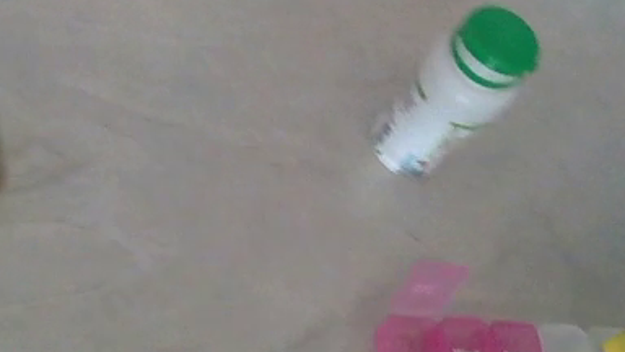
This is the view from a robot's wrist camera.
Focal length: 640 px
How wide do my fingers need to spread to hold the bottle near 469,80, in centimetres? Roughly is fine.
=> ~5 centimetres
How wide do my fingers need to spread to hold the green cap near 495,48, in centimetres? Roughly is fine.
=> ~4 centimetres
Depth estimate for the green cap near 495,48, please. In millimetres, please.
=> ~302 millimetres
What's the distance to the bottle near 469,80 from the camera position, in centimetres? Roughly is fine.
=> ~31 centimetres
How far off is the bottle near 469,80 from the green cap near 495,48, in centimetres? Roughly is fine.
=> ~2 centimetres
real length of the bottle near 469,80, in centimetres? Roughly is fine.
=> ~11 centimetres
